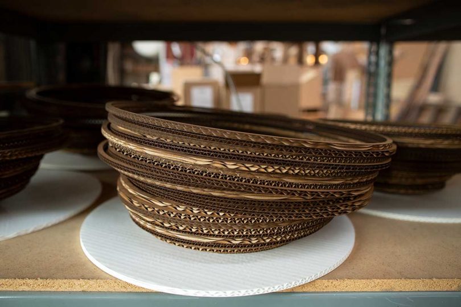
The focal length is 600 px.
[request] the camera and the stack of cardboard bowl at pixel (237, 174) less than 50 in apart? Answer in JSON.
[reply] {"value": true}
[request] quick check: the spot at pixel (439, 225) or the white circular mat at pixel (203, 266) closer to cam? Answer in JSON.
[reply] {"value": "white circular mat at pixel (203, 266)"}
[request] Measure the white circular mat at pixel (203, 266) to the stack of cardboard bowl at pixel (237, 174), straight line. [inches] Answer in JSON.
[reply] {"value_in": 4.7}
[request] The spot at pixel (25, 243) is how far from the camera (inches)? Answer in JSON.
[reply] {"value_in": 28.6}
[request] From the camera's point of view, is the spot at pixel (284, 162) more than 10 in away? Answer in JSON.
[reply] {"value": true}
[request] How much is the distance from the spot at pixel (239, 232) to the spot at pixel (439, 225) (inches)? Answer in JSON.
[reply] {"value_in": 11.9}
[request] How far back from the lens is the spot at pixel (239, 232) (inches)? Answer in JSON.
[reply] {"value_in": 26.0}
